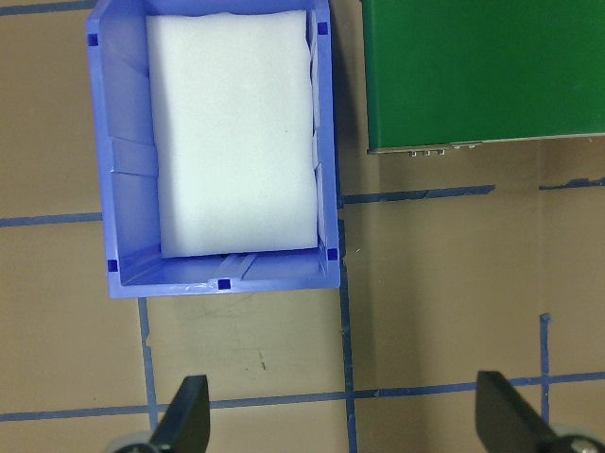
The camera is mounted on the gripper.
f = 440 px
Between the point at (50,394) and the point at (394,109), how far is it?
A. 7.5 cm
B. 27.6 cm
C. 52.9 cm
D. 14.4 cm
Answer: C.
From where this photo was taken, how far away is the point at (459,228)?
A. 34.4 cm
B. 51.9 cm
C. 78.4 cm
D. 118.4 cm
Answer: B.
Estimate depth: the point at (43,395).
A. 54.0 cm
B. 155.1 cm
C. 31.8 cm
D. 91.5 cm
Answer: A.
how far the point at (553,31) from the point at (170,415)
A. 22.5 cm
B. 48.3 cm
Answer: B.
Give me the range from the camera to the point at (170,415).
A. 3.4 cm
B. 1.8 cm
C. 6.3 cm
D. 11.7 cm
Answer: D.
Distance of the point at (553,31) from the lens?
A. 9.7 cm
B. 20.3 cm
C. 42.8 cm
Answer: C.
